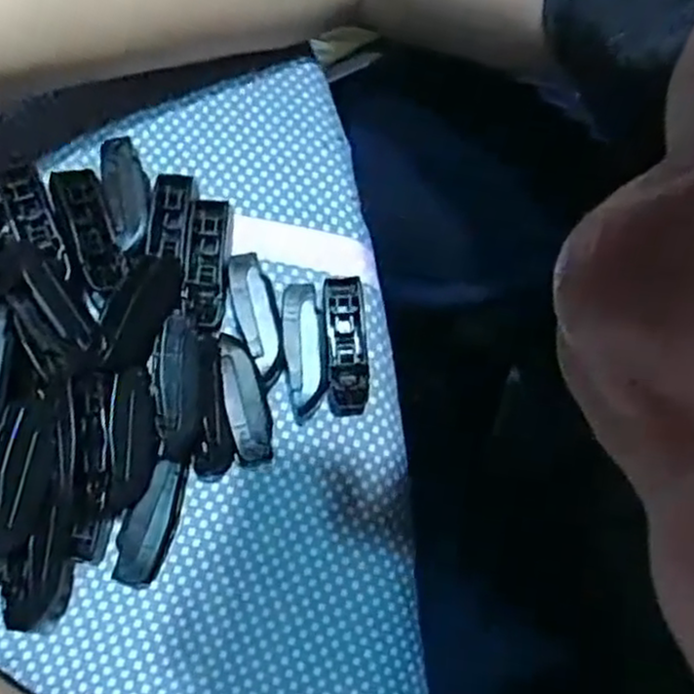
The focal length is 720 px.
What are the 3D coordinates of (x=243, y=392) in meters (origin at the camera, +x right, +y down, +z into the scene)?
(-0.043, 0.019, 0.297)

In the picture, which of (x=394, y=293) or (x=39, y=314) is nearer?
(x=39, y=314)

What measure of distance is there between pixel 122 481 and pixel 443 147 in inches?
9.88

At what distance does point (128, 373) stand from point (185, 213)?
0.075 meters

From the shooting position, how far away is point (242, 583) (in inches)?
11.61

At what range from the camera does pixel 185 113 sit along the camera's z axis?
0.340 m

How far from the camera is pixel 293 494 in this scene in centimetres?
30.3

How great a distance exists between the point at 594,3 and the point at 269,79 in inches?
5.96

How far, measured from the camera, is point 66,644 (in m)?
0.291

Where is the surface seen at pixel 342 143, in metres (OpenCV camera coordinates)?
(-0.002, -0.095, 0.339)

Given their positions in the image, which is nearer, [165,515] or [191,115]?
[165,515]

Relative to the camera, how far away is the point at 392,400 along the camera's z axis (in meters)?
0.316

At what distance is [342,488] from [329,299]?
8.0 cm

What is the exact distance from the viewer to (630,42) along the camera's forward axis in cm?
25.4

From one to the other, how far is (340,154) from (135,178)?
0.306 feet

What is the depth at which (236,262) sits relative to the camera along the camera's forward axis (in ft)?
1.019

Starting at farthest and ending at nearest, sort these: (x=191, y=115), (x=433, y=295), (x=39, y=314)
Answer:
(x=433, y=295)
(x=191, y=115)
(x=39, y=314)

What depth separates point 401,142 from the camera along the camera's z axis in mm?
413

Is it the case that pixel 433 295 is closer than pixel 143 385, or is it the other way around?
pixel 143 385

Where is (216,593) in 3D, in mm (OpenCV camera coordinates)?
(-53, 100, 294)

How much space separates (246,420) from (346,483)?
5.0 centimetres

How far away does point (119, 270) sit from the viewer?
30.1 centimetres

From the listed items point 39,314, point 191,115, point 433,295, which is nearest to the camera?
point 39,314
